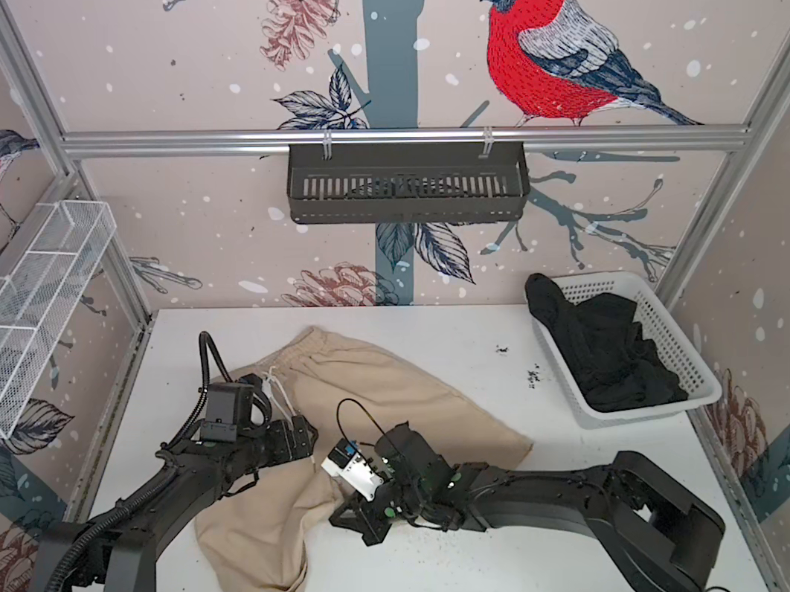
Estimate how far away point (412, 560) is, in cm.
87.2
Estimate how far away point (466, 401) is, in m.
1.071
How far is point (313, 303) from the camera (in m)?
1.257
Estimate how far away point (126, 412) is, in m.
1.064
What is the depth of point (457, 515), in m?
0.668
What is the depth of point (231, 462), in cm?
66.9
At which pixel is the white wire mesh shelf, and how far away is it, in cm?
(29, 291), 82.7 cm
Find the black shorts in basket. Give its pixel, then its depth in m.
(601, 338), 1.100 m
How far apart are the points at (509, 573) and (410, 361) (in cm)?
45.6
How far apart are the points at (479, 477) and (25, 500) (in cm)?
72.5
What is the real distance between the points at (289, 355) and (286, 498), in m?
0.313
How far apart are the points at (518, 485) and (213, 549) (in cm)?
50.7
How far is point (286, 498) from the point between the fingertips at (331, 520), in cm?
11.1
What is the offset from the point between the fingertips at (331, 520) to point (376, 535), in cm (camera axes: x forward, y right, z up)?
-8.6, 7.0, 0.5
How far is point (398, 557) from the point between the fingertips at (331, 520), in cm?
13.0
